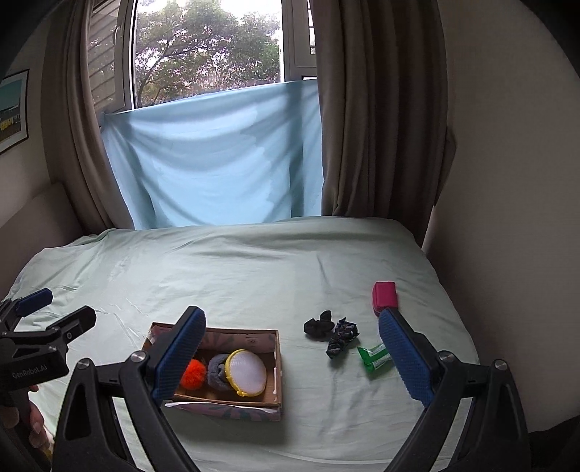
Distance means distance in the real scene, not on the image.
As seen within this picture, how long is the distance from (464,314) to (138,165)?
1.620 m

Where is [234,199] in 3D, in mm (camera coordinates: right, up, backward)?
(-267, 236, -1042)

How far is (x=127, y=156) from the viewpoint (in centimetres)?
88.1

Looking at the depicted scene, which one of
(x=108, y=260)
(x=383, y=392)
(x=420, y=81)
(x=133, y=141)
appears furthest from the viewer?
(x=133, y=141)

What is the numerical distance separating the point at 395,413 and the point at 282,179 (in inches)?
38.40

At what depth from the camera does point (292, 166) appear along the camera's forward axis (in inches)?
38.12

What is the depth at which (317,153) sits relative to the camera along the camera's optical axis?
0.902m

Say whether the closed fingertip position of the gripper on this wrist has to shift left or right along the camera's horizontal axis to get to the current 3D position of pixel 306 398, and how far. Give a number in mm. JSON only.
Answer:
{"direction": "right", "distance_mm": 32}

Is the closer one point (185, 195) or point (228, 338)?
point (228, 338)

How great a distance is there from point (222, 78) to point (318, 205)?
2.569ft

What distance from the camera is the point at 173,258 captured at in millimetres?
737

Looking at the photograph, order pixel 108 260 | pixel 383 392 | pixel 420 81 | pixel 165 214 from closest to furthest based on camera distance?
pixel 383 392, pixel 420 81, pixel 108 260, pixel 165 214

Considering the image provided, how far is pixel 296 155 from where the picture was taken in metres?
0.936

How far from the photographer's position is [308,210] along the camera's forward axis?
1099 mm

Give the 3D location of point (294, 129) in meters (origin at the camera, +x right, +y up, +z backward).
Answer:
(0.019, 0.508, -0.863)

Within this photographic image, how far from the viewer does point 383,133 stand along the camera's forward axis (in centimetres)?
70.9

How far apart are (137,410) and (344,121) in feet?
2.708

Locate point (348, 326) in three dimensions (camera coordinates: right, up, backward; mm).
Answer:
(133, -178, -473)

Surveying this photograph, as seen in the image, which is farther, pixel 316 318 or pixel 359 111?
pixel 359 111

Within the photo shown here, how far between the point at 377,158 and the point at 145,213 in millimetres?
1230

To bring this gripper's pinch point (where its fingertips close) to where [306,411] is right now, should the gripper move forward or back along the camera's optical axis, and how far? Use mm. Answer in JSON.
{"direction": "forward", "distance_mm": 221}

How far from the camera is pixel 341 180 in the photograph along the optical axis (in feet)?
2.593

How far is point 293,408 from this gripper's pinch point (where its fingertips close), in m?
0.362

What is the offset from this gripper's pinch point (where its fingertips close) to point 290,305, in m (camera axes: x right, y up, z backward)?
(0.000, -0.114, -0.441)

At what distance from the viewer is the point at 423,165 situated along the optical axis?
741mm

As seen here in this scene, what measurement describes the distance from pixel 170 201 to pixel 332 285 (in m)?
0.931

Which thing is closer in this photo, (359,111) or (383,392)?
(383,392)
